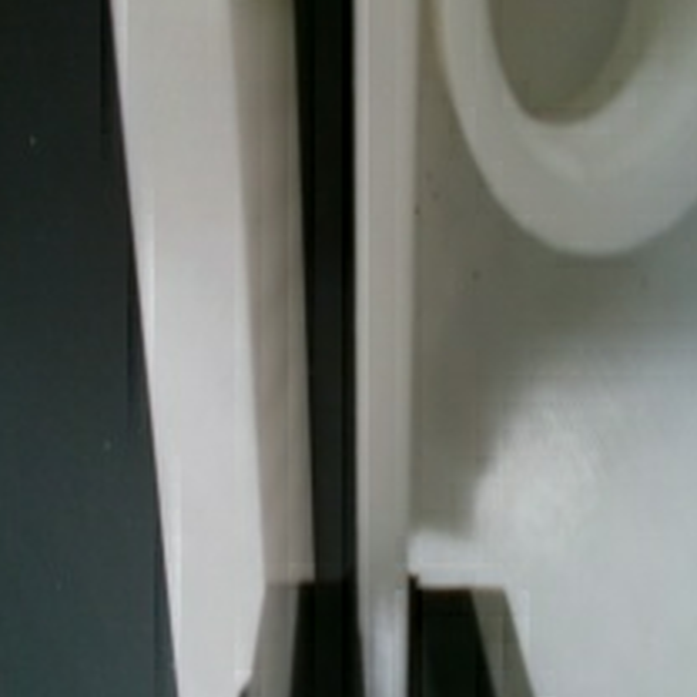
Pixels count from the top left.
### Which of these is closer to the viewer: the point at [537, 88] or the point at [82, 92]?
The point at [537, 88]

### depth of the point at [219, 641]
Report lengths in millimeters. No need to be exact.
About 102 millimeters

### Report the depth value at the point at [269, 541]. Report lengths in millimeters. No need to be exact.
About 96 millimeters

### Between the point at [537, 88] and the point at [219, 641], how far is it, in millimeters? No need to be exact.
About 78 millimeters

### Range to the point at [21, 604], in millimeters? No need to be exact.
About 157 millimeters

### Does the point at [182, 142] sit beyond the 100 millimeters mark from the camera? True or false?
False

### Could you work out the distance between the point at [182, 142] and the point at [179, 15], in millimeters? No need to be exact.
About 11 millimeters

